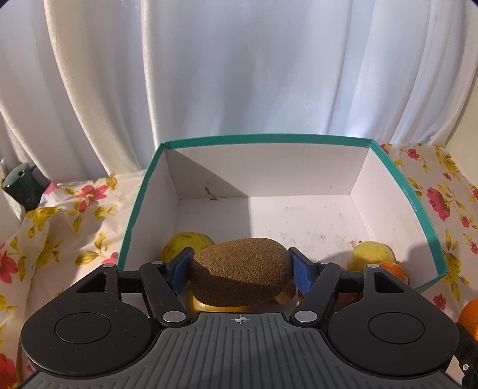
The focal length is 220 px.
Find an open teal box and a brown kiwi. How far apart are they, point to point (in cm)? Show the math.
Open teal box: at (269, 139), depth ~ 27.1 cm
Brown kiwi: at (240, 271), depth ~ 12.0 cm
Difference across the image ~ 11.9 cm
Depth difference = 27.1 - 12.0 = 15.1 cm
Distance = sqrt(difference across the image**2 + depth difference**2) = sqrt(11.9**2 + 15.1**2) = 19.2 cm
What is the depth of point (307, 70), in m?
0.303
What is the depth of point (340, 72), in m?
0.305
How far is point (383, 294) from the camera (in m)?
0.062
